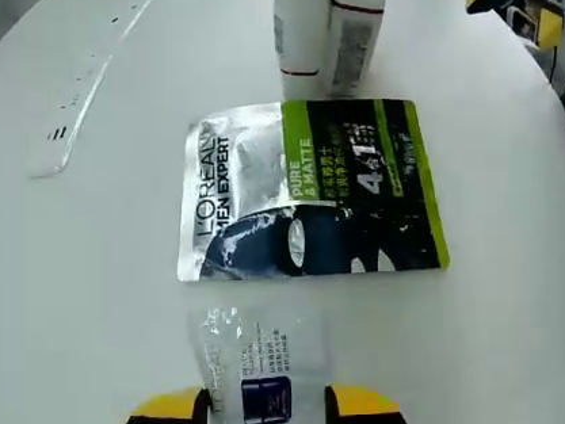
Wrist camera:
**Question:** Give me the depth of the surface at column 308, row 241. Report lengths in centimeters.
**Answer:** 15.5

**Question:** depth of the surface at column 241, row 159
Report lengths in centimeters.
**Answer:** 17.6

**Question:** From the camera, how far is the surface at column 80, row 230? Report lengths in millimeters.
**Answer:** 162

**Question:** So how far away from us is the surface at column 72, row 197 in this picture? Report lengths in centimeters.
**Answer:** 17.2

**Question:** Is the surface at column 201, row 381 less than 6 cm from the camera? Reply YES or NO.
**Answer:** NO.

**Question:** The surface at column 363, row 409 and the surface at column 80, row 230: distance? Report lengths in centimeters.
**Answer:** 19.6

